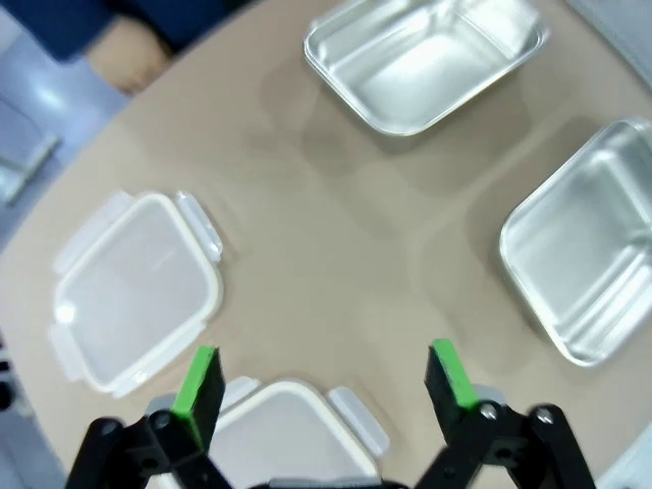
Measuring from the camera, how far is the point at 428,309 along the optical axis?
277mm

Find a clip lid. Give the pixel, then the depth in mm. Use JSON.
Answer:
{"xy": [276, 439], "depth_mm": 281}

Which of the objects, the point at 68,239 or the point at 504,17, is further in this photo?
the point at 68,239

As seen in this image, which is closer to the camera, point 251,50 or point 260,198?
point 260,198

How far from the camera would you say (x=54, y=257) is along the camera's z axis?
13.08 inches

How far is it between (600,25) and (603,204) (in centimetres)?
22.5

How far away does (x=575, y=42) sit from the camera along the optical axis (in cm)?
28.2

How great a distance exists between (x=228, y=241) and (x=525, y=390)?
0.28 metres

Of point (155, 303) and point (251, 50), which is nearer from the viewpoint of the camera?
point (155, 303)

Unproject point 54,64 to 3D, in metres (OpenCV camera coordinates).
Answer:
(-1.593, -1.088, 1.548)

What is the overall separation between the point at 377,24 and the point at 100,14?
0.29 metres

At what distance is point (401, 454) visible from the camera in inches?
10.50

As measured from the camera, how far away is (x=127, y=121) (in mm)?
336

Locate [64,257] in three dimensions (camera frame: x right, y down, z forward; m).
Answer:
(-0.275, 0.008, 0.322)

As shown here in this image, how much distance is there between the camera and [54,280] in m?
0.33

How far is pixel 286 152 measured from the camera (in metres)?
0.31

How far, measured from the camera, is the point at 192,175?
1.036ft

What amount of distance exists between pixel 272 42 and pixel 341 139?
0.13m
